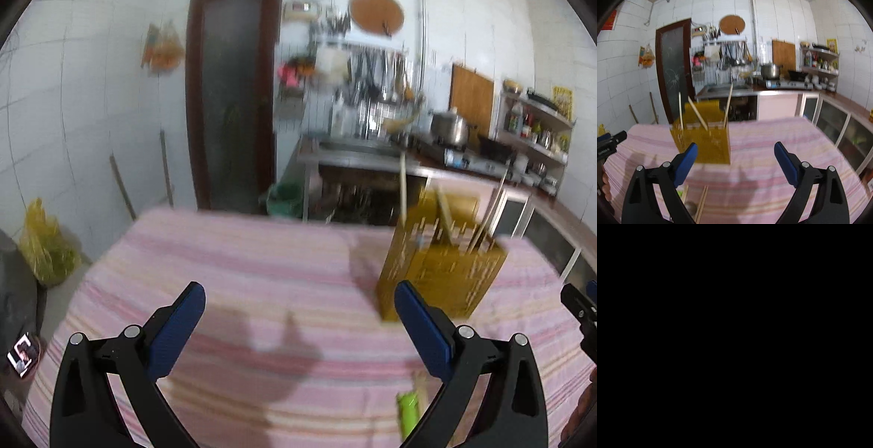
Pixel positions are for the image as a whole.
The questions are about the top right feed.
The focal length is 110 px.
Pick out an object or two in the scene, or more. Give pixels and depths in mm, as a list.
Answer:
- pot (770, 70): 1082 mm
- steel sink counter (724, 89): 1131 mm
- cloth (769, 141): 356 mm

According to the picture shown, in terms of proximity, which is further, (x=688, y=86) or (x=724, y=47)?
(x=688, y=86)

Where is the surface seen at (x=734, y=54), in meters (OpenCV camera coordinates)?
(-0.013, -0.786, 1.256)

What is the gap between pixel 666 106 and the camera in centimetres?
156.3

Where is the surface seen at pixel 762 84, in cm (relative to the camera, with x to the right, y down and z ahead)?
(31.6, -33.3, 117.4)

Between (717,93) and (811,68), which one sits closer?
(717,93)

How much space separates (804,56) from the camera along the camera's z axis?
52.31 inches

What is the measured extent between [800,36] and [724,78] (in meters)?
1.550

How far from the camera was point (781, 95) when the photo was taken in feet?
3.547

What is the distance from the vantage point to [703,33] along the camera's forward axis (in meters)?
1.116

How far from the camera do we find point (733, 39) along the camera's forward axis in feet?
3.877

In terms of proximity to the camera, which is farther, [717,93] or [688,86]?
[688,86]

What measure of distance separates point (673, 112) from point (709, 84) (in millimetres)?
847

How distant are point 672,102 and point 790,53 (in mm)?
2097

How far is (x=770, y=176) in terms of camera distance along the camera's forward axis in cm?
23.2

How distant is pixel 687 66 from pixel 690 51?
0.761 ft

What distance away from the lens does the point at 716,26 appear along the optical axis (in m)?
1.100

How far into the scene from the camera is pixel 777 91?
1012 millimetres
